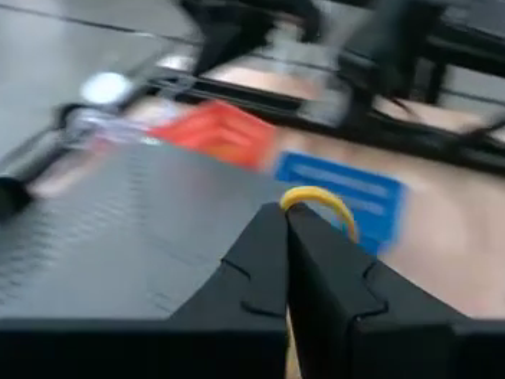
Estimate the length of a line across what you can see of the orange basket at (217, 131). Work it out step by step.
True size ≈ 13.4 cm
Edges: (180, 116), (270, 147)
Size in pixels = √((270 - 180)² + (147 - 116)²) = 95 px
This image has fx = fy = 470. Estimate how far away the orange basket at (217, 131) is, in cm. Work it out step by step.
Distance from the camera = focal length · true size / size in pixels = 470 · 13.4 / 95 = 66.3 cm
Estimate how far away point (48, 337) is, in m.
0.034
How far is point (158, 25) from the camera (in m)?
3.722
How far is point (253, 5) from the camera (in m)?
0.450
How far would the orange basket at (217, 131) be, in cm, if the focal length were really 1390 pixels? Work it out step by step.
Distance from the camera = focal length · true size / size in pixels = 1390 · 13.4 / 95 = 196.1 cm
